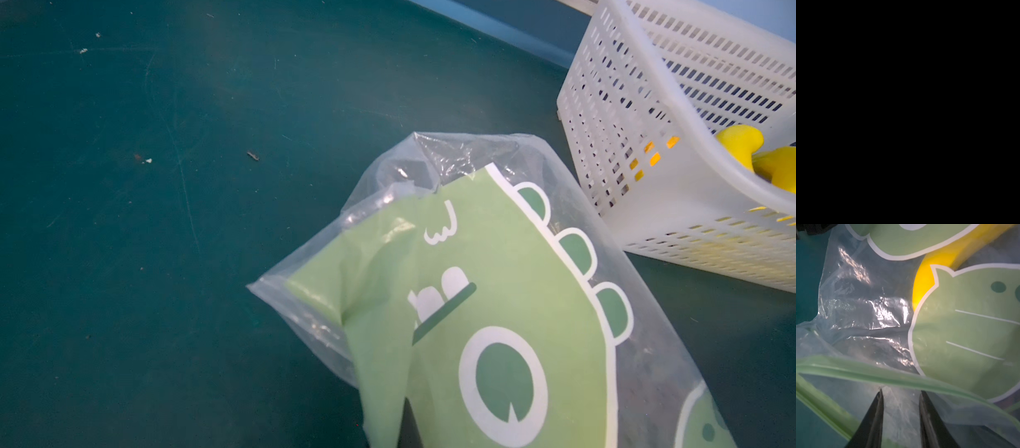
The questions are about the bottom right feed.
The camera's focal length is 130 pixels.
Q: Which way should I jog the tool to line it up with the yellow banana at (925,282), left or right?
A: right
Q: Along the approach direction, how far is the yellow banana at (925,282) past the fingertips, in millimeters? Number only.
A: 64
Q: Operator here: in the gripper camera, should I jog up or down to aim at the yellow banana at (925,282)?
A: up
